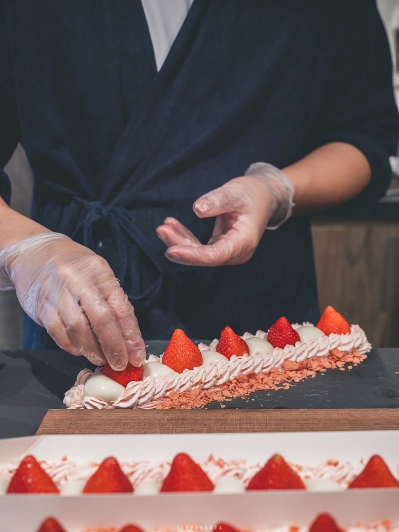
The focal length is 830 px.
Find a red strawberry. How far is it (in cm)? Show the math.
Location: (276, 476)
Edge pixels: (250, 479), (298, 475)
Apparent size = sqrt((298 - 250)**2 + (479 - 475)**2) = 48 px
Real size ~ 3.2 cm
Depth = focal length * real size / apparent size = 830 * 3.2 / 48 = 55.3 cm
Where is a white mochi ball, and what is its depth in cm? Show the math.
Location: (103, 388)
Edge pixels: (84, 385), (124, 391)
Apparent size = sqrt((124 - 84)**2 + (391 - 385)**2) = 40 px
Real size ~ 3.3 cm
Depth = focal length * real size / apparent size = 830 * 3.3 / 40 = 68.5 cm
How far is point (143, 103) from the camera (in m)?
0.78
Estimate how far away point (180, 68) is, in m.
0.78
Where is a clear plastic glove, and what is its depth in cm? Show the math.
Location: (232, 219)
Edge pixels: (170, 260), (290, 181)
Apparent size = sqrt((290 - 170)**2 + (260 - 181)**2) = 144 px
Real size ~ 13.1 cm
Depth = focal length * real size / apparent size = 830 * 13.1 / 144 = 75.5 cm
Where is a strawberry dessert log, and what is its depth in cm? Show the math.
Location: (223, 366)
Edge pixels: (64, 400), (366, 338)
Apparent size = sqrt((366 - 64)**2 + (400 - 338)**2) = 308 px
Real size ~ 27.4 cm
Depth = focal length * real size / apparent size = 830 * 27.4 / 308 = 73.8 cm
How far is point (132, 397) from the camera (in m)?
0.69
